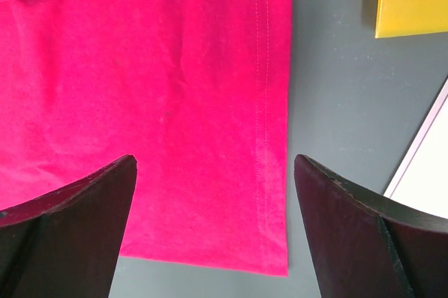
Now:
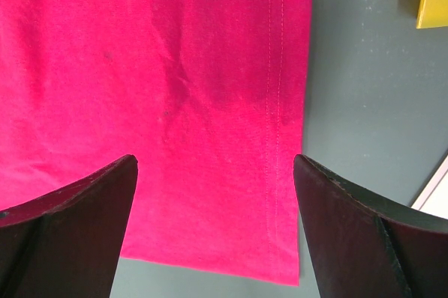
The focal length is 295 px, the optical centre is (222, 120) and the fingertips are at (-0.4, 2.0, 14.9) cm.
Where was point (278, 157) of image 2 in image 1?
[266, 152]
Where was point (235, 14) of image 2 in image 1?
[228, 27]
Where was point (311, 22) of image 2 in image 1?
[291, 34]
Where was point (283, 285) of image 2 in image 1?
[273, 276]
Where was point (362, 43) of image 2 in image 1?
[334, 51]
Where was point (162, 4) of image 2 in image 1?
[166, 18]
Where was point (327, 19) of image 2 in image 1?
[305, 31]
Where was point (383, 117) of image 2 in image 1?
[355, 114]
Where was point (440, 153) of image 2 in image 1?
[404, 144]
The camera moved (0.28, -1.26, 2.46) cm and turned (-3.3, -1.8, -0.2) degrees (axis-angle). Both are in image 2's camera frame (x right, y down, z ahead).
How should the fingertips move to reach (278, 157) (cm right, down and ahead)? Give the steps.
In image 1: (266, 152)
Lens distortion: small
Without the rotation = (266, 152) rotated by (3.3, 1.8, 0.2) degrees = (275, 135)
Disparity in y = 135 - 157 = -22 px
Pixels from centre = 135 - 120 = 15 px
Depth = (focal length * move down - pixels from centre * move ahead) / disparity = (295 * (-1.26) - 15 * 2.46) / (-22) = (-371.7 - 36.9) / (-22) = -408.6 / (-22) = 18.6 cm
Right of the camera = (x - centre x) * depth / focal length = (278 - 222) * 18.6 / 295 = 3.5 cm
Down from the camera = (y - centre y) * depth / focal length = (157 - 120) * 18.6 / 295 = 2.3 cm
Offset = (right, down, depth) - fingertips = (3.5, 2.3, 18.6) - (-0.4, 2.0, 14.9) = (3.9, 0.3, 3.7) cm
Between the fingers? no
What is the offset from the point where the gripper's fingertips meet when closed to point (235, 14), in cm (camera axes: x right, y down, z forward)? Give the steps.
In image 1: (228, 27)
Lens distortion: small
Without the rotation = (228, 27) rotated by (3.3, 1.8, 0.2) degrees = (238, 8)
Disparity in y = 8 - 14 = -6 px, too small to triangulate
Estimated depth ~ 14.9 cm
Right of the camera = (x - centre x) * depth / focal length = (235 - 222) * 14.9 / 295 = 0.7 cm
Down from the camera = (y - centre y) * depth / focal length = (14 - 120) * 14.9 / 295 = -5.4 cm
Offset = (right, down, depth) - fingertips = (0.7, -5.4, 14.9) - (-0.4, 2.0, 14.9) = (1.1, -7.4, 0.0) cm
Between the fingers? no
